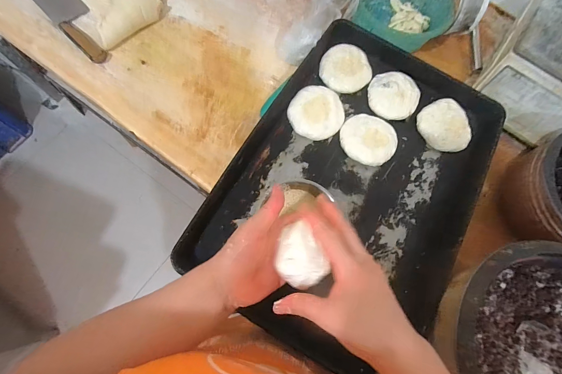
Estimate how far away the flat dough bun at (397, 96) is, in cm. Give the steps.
Edges: (367, 95), (420, 95)
Actual size ≈ 11.7 cm
Size in pixels = 420 - 367 = 53 px
Focal length ≈ 300 px
Depth = focal length * actual size / size in pixels = 300 * 11.7 / 53 = 66.2 cm
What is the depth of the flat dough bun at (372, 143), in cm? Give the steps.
Edges: (339, 140), (398, 140)
Actual size ≈ 12.1 cm
Size in pixels = 398 - 339 = 59 px
Depth = focal length * actual size / size in pixels = 300 * 12.1 / 59 = 61.5 cm
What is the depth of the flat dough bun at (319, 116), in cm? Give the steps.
Edges: (286, 113), (344, 113)
Actual size ≈ 12.0 cm
Size in pixels = 344 - 286 = 58 px
Depth = focal length * actual size / size in pixels = 300 * 12.0 / 58 = 62.1 cm
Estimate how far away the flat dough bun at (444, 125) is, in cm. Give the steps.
Edges: (416, 126), (470, 127)
Actual size ≈ 11.7 cm
Size in pixels = sqrt((470 - 416)^2 + (127 - 126)^2) = 54 px
Depth = focal length * actual size / size in pixels = 300 * 11.7 / 54 = 65.0 cm
